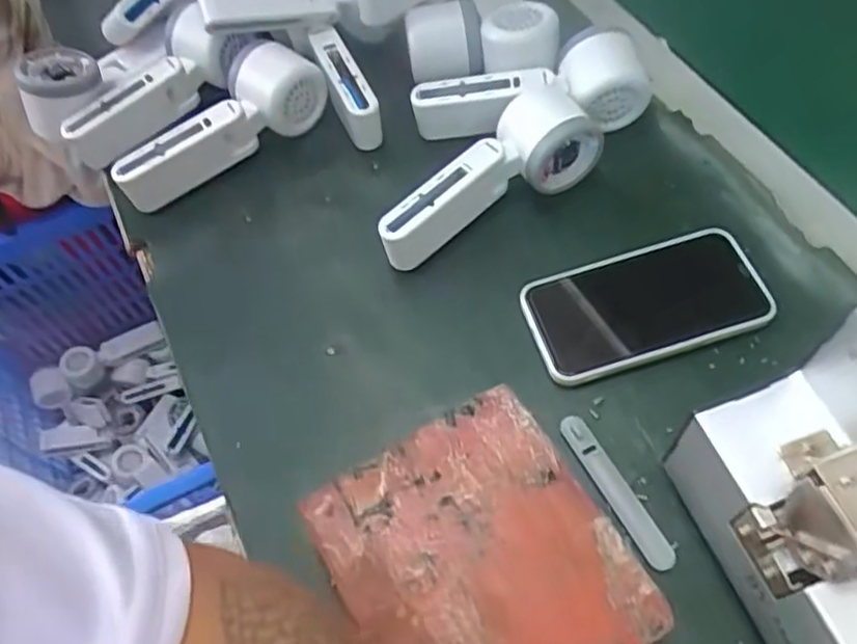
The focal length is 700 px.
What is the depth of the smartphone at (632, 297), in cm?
43.4
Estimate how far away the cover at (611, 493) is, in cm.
38.4
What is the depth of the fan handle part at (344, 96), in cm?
52.4
